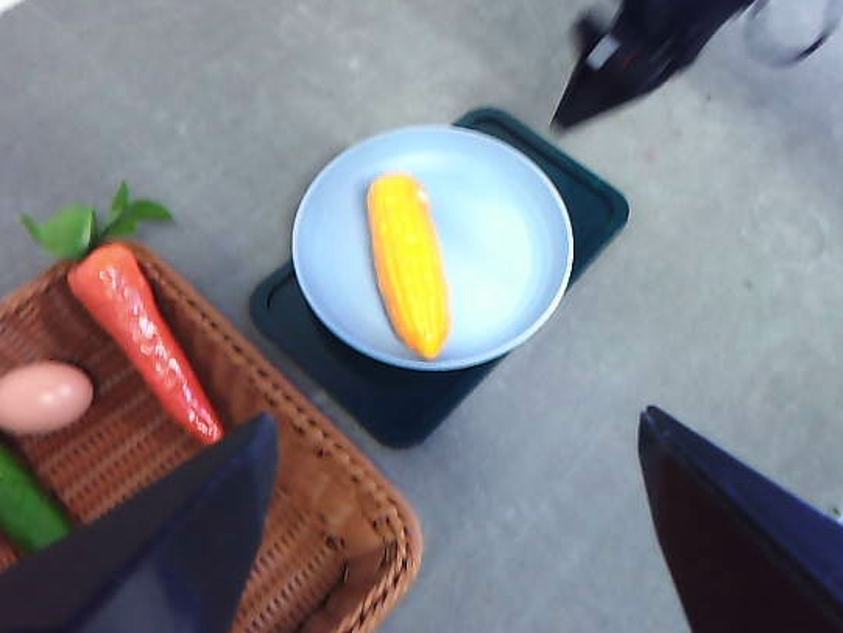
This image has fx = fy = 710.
| the green vegetable relative to gripper (centimetres) | left 26.0, down 19.4 and forward 22.8 |
| the brown wicker basket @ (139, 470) relative to gripper (centimetres) | left 20.0, down 20.5 and forward 26.2 |
| finger-to-light-blue plate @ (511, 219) gap (centimetres) | 43.6 |
| the orange-yellow corn L-R distance from jaws (centimetres) | left 3.6 |
| the black tray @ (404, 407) sideways correction (centimetres) | left 3.9 |
